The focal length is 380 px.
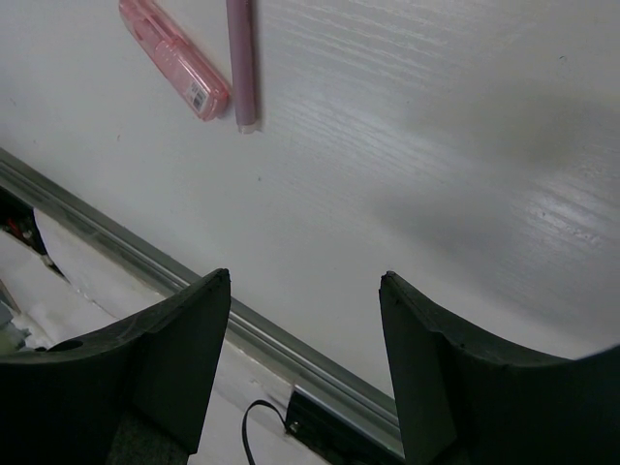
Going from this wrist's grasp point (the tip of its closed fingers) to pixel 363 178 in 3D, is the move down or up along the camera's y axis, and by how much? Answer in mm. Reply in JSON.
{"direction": "up", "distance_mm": 46}

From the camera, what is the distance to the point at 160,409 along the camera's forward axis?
0.282ft

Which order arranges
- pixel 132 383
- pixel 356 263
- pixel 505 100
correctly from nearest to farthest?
1. pixel 132 383
2. pixel 505 100
3. pixel 356 263

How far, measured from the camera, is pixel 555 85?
139 mm

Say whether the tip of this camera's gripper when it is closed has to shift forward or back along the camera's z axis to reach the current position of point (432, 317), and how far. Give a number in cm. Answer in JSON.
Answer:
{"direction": "back", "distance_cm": 5.4}

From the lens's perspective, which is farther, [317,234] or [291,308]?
[291,308]

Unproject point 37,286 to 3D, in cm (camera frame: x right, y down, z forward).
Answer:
(-51.7, 10.4, 69.0)

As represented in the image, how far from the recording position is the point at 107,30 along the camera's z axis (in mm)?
251

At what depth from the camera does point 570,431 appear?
4.1cm

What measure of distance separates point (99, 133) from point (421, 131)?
0.278 metres

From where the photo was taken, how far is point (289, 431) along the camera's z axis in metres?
0.398

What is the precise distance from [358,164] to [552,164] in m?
0.089

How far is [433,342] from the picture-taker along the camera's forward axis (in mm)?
79

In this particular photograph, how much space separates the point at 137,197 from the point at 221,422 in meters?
0.359

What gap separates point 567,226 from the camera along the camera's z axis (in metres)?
0.161

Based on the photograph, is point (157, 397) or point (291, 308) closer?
point (157, 397)

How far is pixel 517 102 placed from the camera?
0.148m

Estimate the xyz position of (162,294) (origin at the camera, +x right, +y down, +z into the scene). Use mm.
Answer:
(-168, 70, 408)

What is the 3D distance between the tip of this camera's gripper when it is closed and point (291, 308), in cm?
15.8

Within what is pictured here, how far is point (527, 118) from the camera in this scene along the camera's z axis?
14.9 centimetres

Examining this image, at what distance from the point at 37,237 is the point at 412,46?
573 millimetres

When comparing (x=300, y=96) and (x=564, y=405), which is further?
(x=300, y=96)

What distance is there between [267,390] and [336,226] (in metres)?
0.235

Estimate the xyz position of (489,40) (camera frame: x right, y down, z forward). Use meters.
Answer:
(0.065, -0.072, 0.143)

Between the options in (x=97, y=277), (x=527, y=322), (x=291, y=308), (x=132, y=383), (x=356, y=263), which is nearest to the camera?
(x=132, y=383)

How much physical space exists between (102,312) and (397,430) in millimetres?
459

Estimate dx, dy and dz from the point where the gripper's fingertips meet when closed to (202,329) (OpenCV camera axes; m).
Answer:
(-0.029, 0.011, -0.034)
